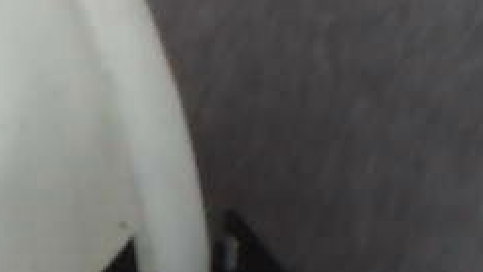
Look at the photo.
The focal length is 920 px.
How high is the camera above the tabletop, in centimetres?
17.9

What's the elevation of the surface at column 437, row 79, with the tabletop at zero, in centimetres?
0.0

